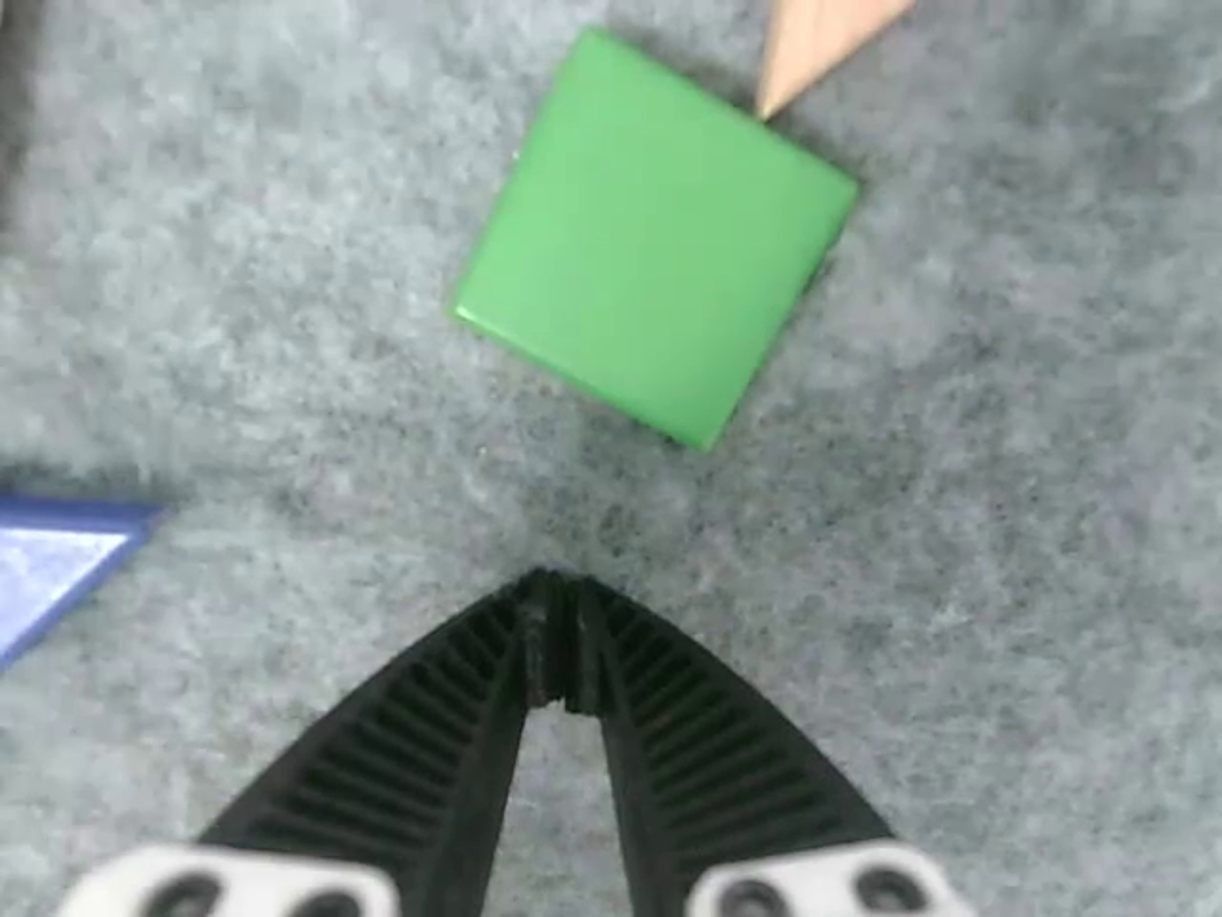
1. Estimate the camera's range to the green square seen at [659, 237]. I need it in cm.
9.6 cm
2. is the green square seen at [659, 237] thinner than 8 cm across
(yes/no)
yes
